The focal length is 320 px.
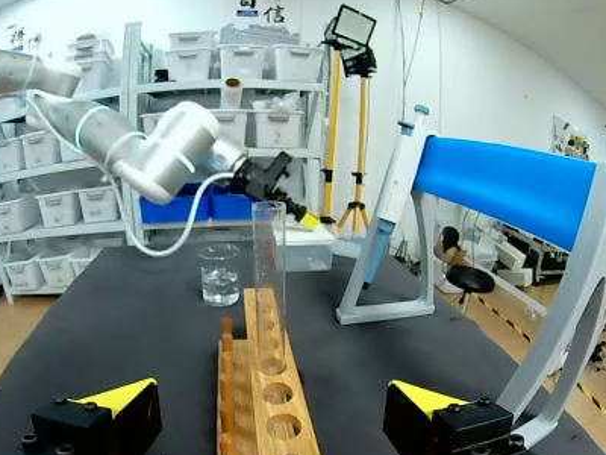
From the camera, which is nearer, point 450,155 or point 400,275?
point 450,155

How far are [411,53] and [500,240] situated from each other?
6.174 feet

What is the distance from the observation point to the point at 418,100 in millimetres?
2567

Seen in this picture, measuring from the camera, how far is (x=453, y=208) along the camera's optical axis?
2.808 metres

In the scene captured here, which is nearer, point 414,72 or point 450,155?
point 450,155

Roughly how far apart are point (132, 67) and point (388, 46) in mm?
1985

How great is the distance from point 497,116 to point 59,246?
13.710 ft

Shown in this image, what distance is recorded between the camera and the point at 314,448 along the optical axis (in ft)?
0.500

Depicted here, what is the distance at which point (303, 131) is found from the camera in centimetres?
222.7

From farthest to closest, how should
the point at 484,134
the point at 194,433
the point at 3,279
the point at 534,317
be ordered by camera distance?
the point at 484,134
the point at 534,317
the point at 3,279
the point at 194,433

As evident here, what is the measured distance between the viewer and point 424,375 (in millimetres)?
334

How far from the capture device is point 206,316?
0.445 m

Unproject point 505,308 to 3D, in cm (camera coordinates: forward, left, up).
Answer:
(209.3, -160.6, -56.6)

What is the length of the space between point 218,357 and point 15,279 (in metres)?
2.317

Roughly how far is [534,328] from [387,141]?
186.7 centimetres

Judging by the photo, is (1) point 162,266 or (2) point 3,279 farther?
(2) point 3,279

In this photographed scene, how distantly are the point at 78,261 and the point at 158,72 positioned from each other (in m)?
1.353

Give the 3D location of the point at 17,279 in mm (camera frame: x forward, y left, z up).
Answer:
(1589, 2032, -288)

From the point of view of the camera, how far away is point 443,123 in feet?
8.781

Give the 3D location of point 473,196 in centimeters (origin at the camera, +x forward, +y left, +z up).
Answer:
(26.8, -15.8, 3.3)

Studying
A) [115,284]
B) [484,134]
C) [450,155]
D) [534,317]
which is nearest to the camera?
[450,155]

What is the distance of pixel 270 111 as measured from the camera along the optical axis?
1758mm

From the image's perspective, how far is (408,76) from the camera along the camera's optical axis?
8.143 feet
